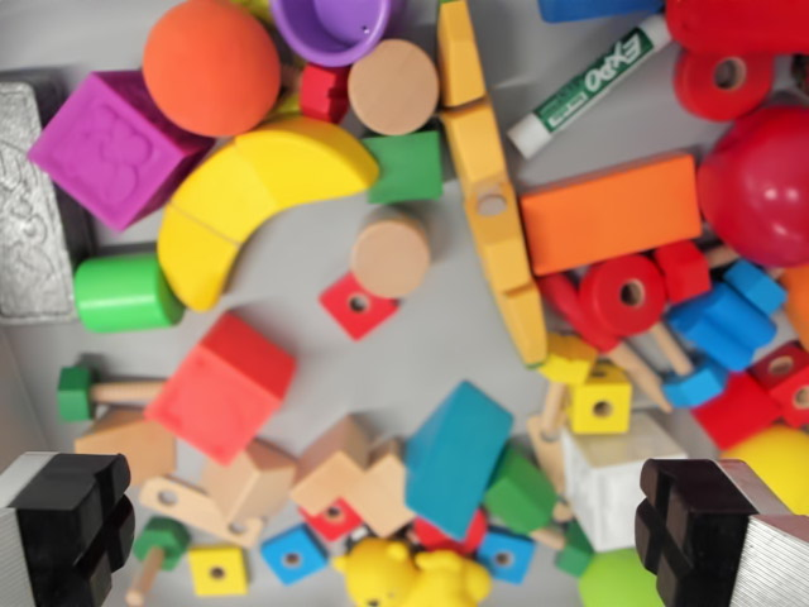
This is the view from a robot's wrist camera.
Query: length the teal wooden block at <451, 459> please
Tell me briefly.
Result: 0.080 meters end to end.
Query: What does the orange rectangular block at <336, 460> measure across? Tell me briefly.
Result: Just about 0.055 meters.
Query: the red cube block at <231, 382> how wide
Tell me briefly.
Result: roughly 0.051 meters
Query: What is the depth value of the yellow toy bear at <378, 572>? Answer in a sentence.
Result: That's 0.414 meters.
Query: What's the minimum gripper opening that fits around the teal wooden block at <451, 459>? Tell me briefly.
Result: Around 0.051 meters across.
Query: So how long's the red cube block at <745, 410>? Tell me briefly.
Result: Looks like 0.039 meters.
